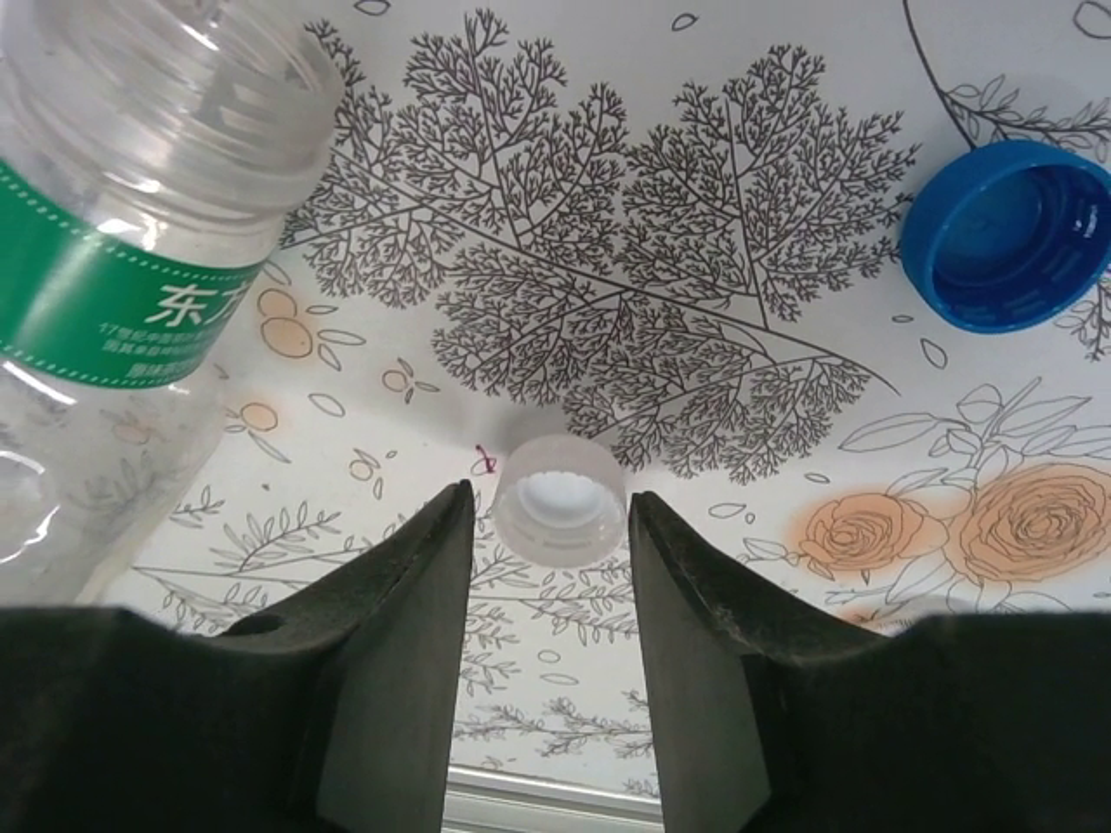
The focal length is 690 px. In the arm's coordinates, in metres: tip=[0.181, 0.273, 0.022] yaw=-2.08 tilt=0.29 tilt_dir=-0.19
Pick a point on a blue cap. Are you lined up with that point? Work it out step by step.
Blue cap: at (1007, 235)
Where the gripper would land: (550, 501)
Offset right in the picture ≈ 0.081 m
Offset up in the picture ≈ 0.059 m
Picture right, in the arm's axes = (cos(yaw), sin(yaw)) = (cos(-2.08), sin(-2.08)) = (-0.487, -0.873)
Picture up, in the arm's axes = (-sin(yaw), cos(yaw)) = (0.873, -0.487)
Move = offset right × picture right + offset up × picture up = 0.081 × (-0.487, -0.873) + 0.059 × (0.873, -0.487) = (0.012, -0.099) m
New position = tip + move = (0.181, 0.273) + (0.012, -0.099) = (0.193, 0.174) m
Length of the move = √(0.012² + (-0.099)²) = 0.100 m
Lined up (within 0.02 m)? 0.100 ≥ 0.02, so no
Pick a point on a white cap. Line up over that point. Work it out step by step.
White cap: at (559, 500)
Where the gripper would land: (550, 501)
Offset right in the picture ≈ 0.002 m
Offset up in the picture ≈ 0.005 m
Picture right, in the arm's axes = (cos(yaw), sin(yaw)) = (cos(-2.08), sin(-2.08)) = (-0.487, -0.873)
Picture up, in the arm's axes = (-sin(yaw), cos(yaw)) = (0.873, -0.487)
Move = offset right × picture right + offset up × picture up = 0.002 × (-0.487, -0.873) + 0.005 × (0.873, -0.487) = (0.003, -0.004) m
New position = tip + move = (0.181, 0.273) + (0.003, -0.004) = (0.184, 0.269) m
Length of the move = √(0.003² + (-0.004)²) = 0.005 m
Lined up before the move (within 0.02 m)? 0.005 < 0.02, so yes
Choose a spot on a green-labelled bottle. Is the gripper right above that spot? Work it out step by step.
Green-labelled bottle: at (122, 261)
Where the gripper would land: (550, 501)
Offset right in the picture ≈ -0.056 m
Offset up in the picture ≈ 0.065 m
Picture right, in the arm's axes = (cos(yaw), sin(yaw)) = (cos(-2.08), sin(-2.08)) = (-0.487, -0.873)
Picture up, in the arm's axes = (-sin(yaw), cos(yaw)) = (0.873, -0.487)
Move = offset right × picture right + offset up × picture up = -0.056 × (-0.487, -0.873) + 0.065 × (0.873, -0.487) = (0.084, 0.017) m
New position = tip + move = (0.181, 0.273) + (0.084, 0.017) = (0.265, 0.290) m
Length of the move = √(0.084² + 0.017²) = 0.086 m
Lined up (within 0.02 m)? 0.086 ≥ 0.02, so no
